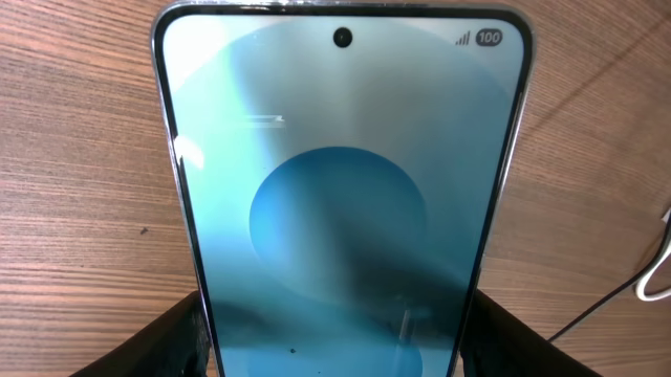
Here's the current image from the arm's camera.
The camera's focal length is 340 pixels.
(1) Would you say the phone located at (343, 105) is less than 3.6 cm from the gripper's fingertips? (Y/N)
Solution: N
